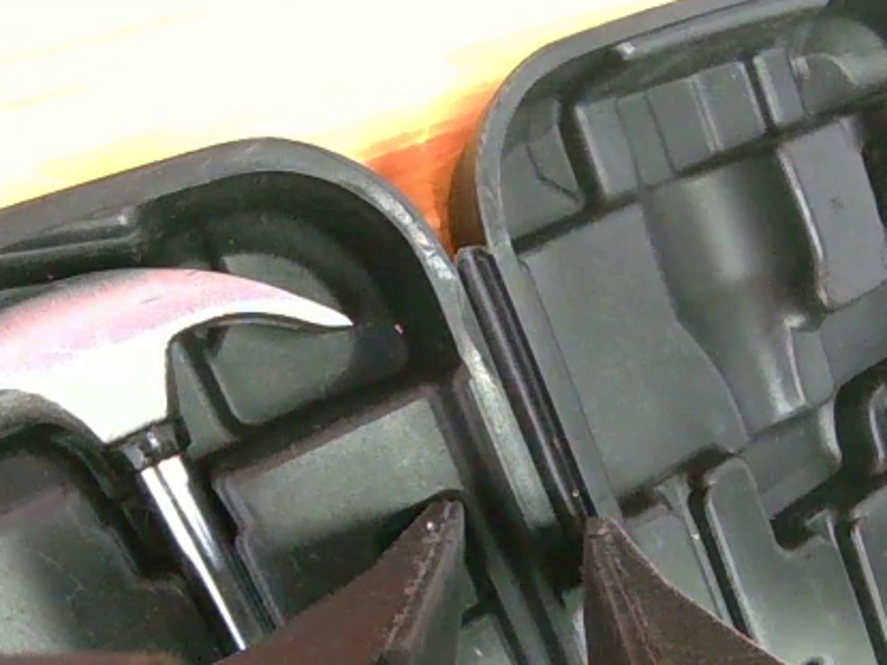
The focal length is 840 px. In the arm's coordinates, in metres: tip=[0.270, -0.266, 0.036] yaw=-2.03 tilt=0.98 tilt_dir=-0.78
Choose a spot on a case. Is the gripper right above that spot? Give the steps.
Case: at (751, 225)
Where the gripper would land: (519, 528)
Error right in the image ≈ 0.060 m
Error up in the image ≈ 0.065 m
Image right, in the arm's axes = (cos(yaw), sin(yaw)) = (cos(-2.03), sin(-2.03)) = (-0.443, -0.896)
Image up, in the arm's axes = (-sin(yaw), cos(yaw)) = (0.896, -0.443)
Move = error right × image right + error up × image up = 0.060 × (-0.443, -0.896) + 0.065 × (0.896, -0.443) = (0.032, -0.083) m
Target = tip + move = (0.270, -0.266) + (0.032, -0.083) = (0.302, -0.349) m
Distance to move = √(0.032² + (-0.083)²) = 0.089 m
Lined up (within 0.02 m)? 0.089 ≥ 0.02, so no
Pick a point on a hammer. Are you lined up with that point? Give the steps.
Hammer: at (71, 353)
Where the gripper would land: (519, 528)
Error right in the image ≈ -0.073 m
Error up in the image ≈ 0.026 m
Image right, in the arm's axes = (cos(yaw), sin(yaw)) = (cos(-2.03), sin(-2.03)) = (-0.443, -0.896)
Image up, in the arm's axes = (-sin(yaw), cos(yaw)) = (0.896, -0.443)
Move = error right × image right + error up × image up = -0.073 × (-0.443, -0.896) + 0.026 × (0.896, -0.443) = (0.056, 0.054) m
Target = tip + move = (0.270, -0.266) + (0.056, 0.054) = (0.326, -0.212) m
Distance to move = √(0.056² + 0.054²) = 0.078 m
Lined up (within 0.02 m)? 0.078 ≥ 0.02, so no
